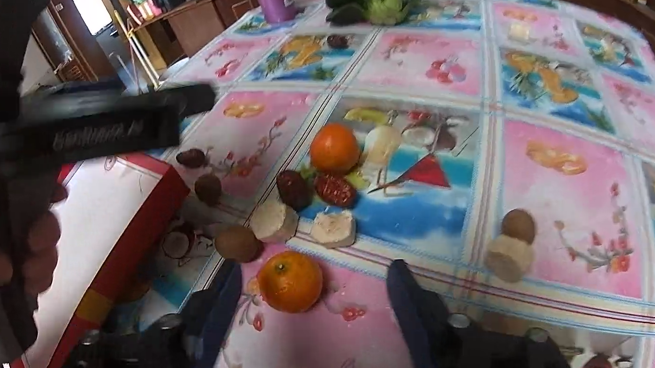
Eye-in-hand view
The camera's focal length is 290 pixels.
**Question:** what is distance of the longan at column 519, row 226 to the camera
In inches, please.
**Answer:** Approximately 4.8 in.

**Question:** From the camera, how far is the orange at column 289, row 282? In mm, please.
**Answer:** Approximately 135 mm.

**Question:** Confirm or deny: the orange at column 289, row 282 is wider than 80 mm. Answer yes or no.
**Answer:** No.

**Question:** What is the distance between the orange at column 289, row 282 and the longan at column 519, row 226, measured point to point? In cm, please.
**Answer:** Approximately 12.0 cm.

